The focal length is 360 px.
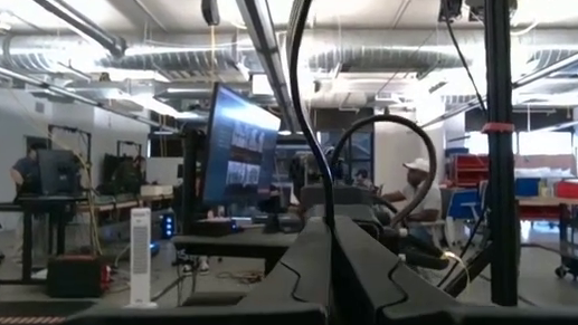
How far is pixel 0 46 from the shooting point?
446.2 cm

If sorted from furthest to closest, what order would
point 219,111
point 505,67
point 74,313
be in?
point 74,313 > point 219,111 > point 505,67

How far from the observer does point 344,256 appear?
8.2 centimetres

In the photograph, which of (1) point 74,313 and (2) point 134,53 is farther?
(2) point 134,53

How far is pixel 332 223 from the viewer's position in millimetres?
97

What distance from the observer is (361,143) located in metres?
5.574

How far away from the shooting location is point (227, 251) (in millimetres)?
1259

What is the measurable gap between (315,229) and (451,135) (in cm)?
603.1

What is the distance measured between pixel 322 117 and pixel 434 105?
1.741 metres

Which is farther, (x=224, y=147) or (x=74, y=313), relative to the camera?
(x=74, y=313)

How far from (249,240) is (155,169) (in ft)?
15.472

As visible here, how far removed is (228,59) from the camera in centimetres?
446.5

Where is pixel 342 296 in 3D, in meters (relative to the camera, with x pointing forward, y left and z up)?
(0.085, -0.013, -0.032)

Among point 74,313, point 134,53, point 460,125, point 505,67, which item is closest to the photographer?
point 505,67

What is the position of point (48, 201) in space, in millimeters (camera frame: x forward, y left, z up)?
(3729, 2441, -399)

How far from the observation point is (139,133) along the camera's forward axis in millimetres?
5903

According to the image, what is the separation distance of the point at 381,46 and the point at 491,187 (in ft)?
12.579

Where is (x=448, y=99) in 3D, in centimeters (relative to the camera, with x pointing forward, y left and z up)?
(551.8, -247.1, 96.6)

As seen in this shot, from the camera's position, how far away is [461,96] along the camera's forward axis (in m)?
5.466

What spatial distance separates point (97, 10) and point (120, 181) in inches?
85.60

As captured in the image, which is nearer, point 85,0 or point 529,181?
point 529,181

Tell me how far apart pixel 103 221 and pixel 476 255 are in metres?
4.912

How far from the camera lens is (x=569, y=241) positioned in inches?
135.83
